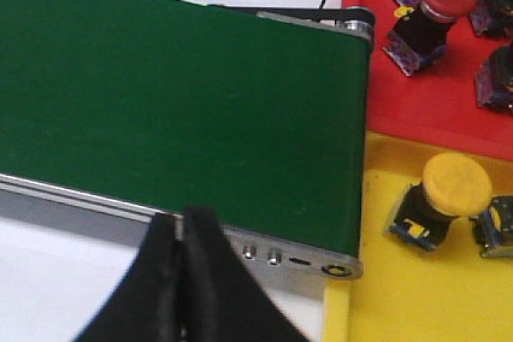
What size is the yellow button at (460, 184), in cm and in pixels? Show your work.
True size ≈ 3.6 cm
Endpoints: (423, 184), (490, 184)
Size in pixels = 490 - 423 = 67 px
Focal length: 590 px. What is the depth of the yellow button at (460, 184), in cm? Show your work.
Depth = focal length × true size / size in pixels = 590 × 3.6 / 67 = 31.7 cm
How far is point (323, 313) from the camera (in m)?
0.338
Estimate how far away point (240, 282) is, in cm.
8.5
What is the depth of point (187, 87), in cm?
36.4
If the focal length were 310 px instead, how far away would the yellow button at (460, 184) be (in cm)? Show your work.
Depth = focal length × true size / size in pixels = 310 × 3.6 / 67 = 16.7 cm
